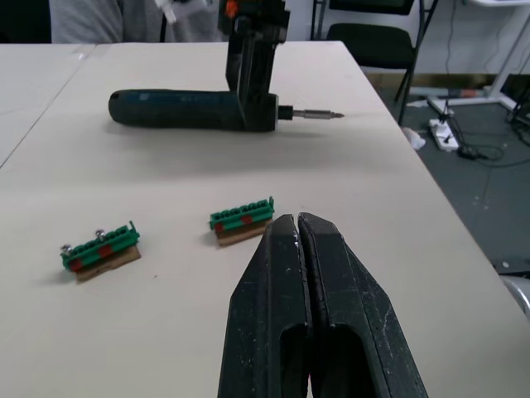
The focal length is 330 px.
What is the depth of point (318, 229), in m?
0.081
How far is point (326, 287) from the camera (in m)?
0.064
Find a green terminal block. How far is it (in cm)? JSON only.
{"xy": [227, 220], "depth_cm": 23.2}
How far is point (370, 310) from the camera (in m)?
0.062
